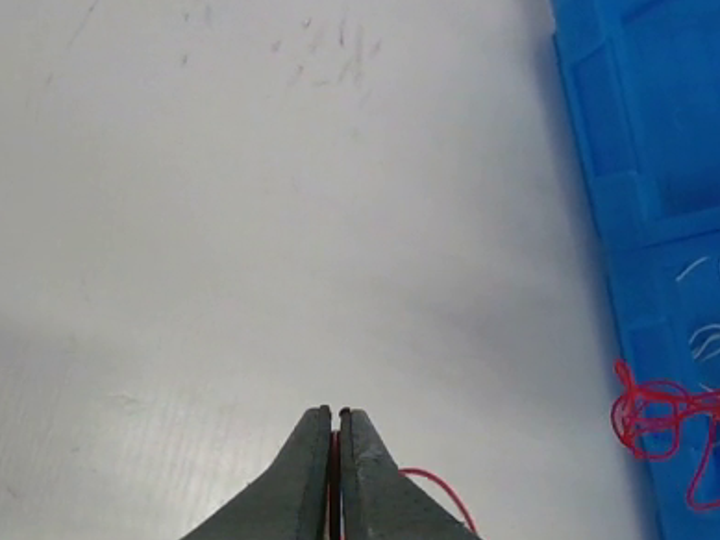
The surface at (508,45) lies at roughly 437 mm from the camera.
In camera coordinates, the surface at (174,184) has a depth of 340 mm.
The distance from the camera to the surface at (74,56) is 329 mm.
From the surface at (74,56) to the surface at (508,45) it is 241 mm.
The z-distance from the camera to the surface at (165,511) is 314 mm.
